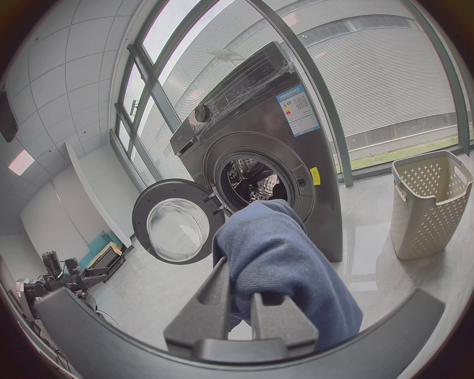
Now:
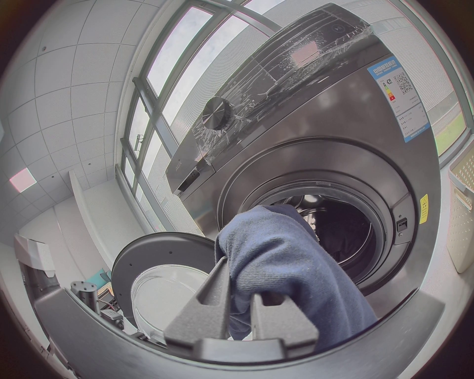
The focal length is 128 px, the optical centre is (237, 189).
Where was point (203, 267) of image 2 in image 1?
[196, 201]
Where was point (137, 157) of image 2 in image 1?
[132, 121]
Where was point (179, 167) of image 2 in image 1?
[180, 139]
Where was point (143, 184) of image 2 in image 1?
[139, 147]
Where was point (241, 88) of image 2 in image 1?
[214, 102]
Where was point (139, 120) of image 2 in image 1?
[135, 86]
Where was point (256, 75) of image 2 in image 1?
[221, 97]
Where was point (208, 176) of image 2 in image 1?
[198, 145]
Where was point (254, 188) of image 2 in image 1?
[221, 153]
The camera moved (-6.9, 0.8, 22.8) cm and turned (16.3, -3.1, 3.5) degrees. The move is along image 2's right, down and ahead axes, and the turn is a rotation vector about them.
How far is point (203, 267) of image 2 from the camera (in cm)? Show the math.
Same point in image 1: (196, 201)
Lens distortion: too large to triangulate
Estimated depth ≈ 29.8 cm
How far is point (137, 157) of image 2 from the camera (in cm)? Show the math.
Same point in image 1: (132, 121)
Lens distortion: too large to triangulate
Estimated depth ≈ 216.8 cm
